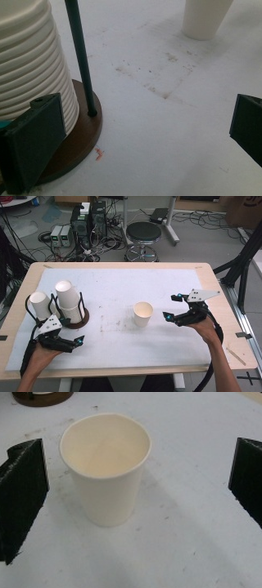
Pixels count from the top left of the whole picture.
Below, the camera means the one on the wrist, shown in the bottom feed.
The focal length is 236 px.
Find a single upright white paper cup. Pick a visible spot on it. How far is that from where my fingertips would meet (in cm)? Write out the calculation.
Where the fingertips would meet: pixel (138, 477), depth ≈ 11.2 cm
Single upright white paper cup: pixel (105, 467), depth ≈ 23.8 cm
Forward = object depth − fingertip depth = 23.8 − 11.2 = 12.6 cm
Right of the fingertips ≈ -2.3 cm
Down from the fingertips ≈ -0.3 cm
Distance = √(forward² + right² + down²) = √(12.6² + (-2.3)² + (-0.3)²) = 12.8 cm
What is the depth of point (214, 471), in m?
0.287
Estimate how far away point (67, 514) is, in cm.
24.3
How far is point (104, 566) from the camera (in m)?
0.207
